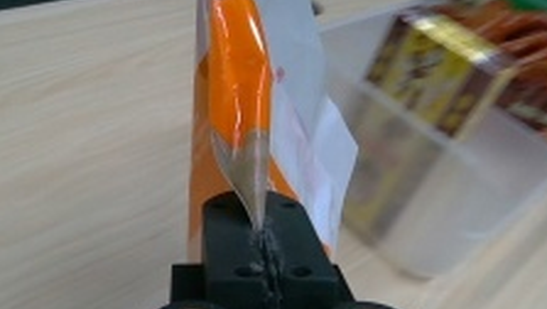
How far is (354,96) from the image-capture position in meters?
0.295

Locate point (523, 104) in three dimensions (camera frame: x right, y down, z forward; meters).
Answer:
(0.182, -0.036, 0.425)

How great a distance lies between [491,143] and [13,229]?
305 mm

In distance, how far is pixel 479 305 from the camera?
0.323 metres

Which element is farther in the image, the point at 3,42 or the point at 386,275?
the point at 3,42

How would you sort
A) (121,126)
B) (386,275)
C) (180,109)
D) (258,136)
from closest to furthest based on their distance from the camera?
(258,136), (386,275), (121,126), (180,109)

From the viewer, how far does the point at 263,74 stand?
10.9cm

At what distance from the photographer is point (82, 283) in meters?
0.251

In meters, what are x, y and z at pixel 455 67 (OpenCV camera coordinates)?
(0.085, -0.041, 0.271)

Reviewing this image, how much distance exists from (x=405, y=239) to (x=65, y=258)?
185 mm

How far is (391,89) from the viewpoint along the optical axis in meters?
0.297

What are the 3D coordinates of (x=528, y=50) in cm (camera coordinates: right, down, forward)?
(17.5, -7.1, 40.4)

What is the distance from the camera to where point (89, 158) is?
31.9 centimetres

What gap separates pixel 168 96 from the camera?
391 mm

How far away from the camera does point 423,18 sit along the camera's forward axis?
0.286 m

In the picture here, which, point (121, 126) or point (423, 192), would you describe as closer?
point (423, 192)

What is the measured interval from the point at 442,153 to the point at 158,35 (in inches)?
10.89

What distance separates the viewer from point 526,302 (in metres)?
0.336

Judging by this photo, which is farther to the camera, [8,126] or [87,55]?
[87,55]

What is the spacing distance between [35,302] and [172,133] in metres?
0.157

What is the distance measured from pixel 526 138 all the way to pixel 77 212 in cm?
27.9

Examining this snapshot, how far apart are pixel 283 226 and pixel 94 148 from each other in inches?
10.13

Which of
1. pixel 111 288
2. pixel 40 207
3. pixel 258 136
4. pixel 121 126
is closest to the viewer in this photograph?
pixel 258 136
